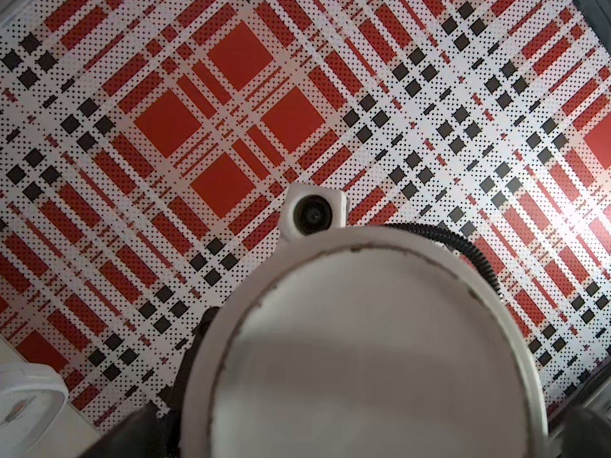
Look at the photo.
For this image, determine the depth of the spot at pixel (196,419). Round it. The camera is 9 cm from the spot at pixel (196,419).
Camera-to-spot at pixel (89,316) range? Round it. Somewhere near 69 cm.
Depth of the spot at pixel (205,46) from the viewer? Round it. The camera is 62 cm from the spot at pixel (205,46).
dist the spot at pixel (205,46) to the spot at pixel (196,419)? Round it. 61 cm
